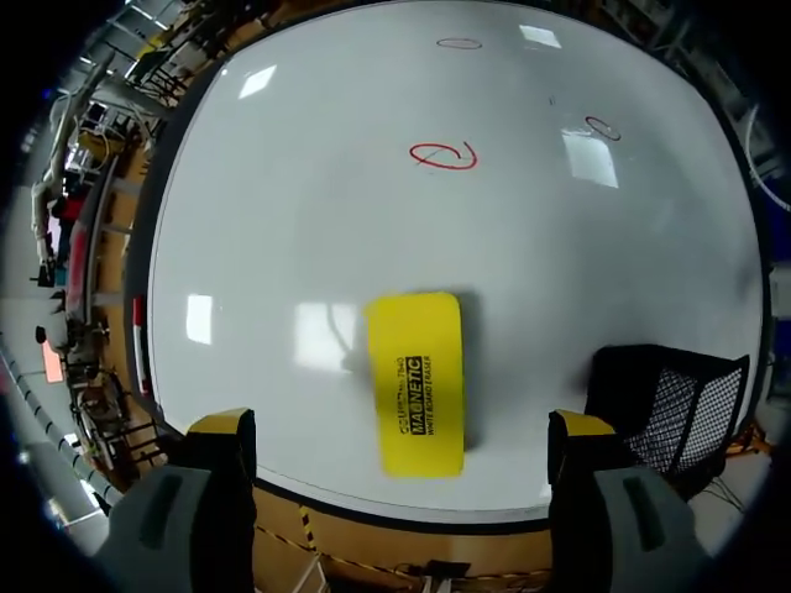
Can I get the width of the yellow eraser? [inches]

1.9 inches

